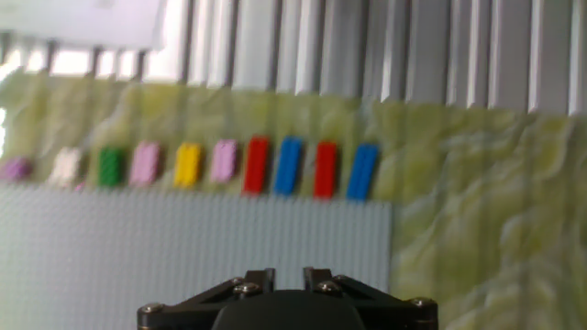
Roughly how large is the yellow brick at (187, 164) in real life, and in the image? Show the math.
Real span ≈ 3.9 cm
Edge pixels: (185, 187), (189, 143)
Span in pixels = √((189 - 185)² + (187 - 143)²) = 44 px
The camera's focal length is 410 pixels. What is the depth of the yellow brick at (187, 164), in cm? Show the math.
Distance = focal length · real span / span in pixels = 410 · 3.9 / 44 = 36.3 cm
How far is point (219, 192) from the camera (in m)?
0.366
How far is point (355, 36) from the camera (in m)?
0.382
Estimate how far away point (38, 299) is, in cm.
35.3
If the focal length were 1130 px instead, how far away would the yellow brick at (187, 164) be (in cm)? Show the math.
Distance = focal length · real span / span in pixels = 1130 · 3.9 / 44 = 100.2 cm
